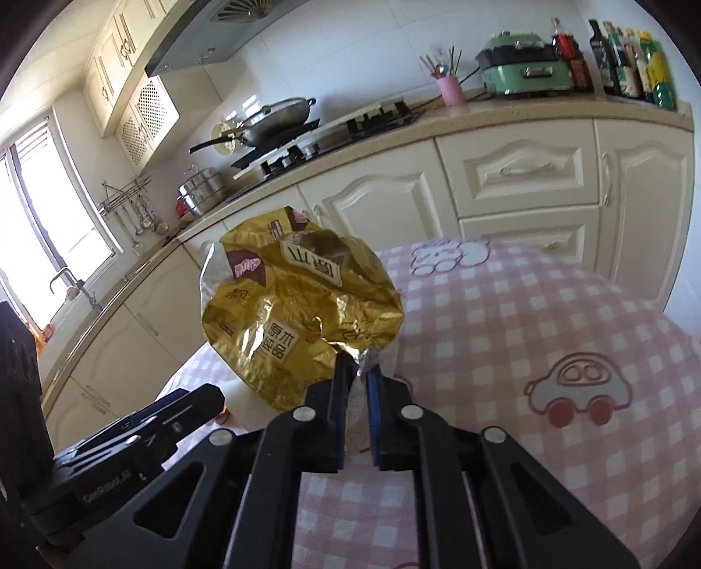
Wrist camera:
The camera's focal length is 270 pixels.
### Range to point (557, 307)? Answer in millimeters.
145

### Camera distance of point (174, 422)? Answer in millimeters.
97

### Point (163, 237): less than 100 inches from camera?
Yes

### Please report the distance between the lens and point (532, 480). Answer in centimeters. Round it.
4

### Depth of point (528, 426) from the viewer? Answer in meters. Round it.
0.11

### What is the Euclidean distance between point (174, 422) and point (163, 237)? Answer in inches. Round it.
74

